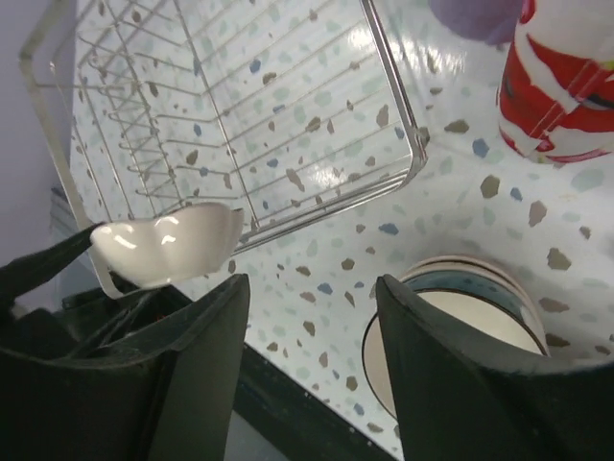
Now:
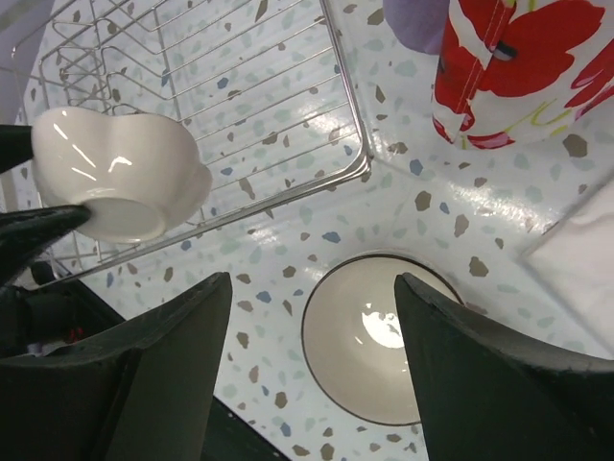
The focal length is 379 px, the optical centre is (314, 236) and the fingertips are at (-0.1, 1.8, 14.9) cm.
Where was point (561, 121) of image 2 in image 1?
out of view
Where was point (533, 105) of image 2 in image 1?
out of view
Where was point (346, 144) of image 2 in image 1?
[397, 127]
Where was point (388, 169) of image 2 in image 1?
[447, 152]
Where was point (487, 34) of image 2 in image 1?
[572, 85]
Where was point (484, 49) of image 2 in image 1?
[567, 97]
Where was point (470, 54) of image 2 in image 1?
[547, 96]
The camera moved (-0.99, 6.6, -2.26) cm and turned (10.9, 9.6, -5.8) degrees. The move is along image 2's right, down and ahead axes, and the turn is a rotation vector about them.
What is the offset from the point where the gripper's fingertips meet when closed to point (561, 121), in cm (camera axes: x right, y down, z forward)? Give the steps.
Same point in image 1: out of view, so can't triangulate
Depth by eye ~ 21.2 cm
Right of the camera ~ 14.0 cm
Down from the camera ~ -6.5 cm
Offset = (right, down, depth) - fingertips = (14.0, -6.5, 21.2) - (-0.1, 1.8, 14.9) = (14.1, -8.3, 6.3) cm
Between the fingers? no
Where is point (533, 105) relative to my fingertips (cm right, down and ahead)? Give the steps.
Same point in image 1: out of view, so can't triangulate
Depth by eye ~ 18.5 cm
Right of the camera ~ 10.9 cm
Down from the camera ~ -6.5 cm
Offset = (right, down, depth) - fingertips = (10.9, -6.5, 18.5) - (-0.1, 1.8, 14.9) = (11.0, -8.3, 3.6) cm
Between the fingers? no
